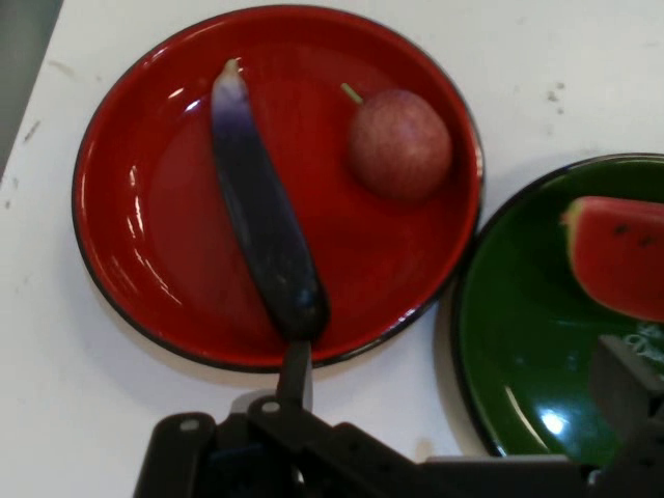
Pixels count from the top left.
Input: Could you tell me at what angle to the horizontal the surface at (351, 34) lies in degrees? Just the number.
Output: 66
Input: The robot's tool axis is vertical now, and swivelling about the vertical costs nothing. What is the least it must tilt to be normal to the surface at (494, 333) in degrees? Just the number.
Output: 31
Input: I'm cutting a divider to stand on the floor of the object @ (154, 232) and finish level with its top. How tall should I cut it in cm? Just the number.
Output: 3
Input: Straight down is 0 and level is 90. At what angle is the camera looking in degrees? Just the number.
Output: 22
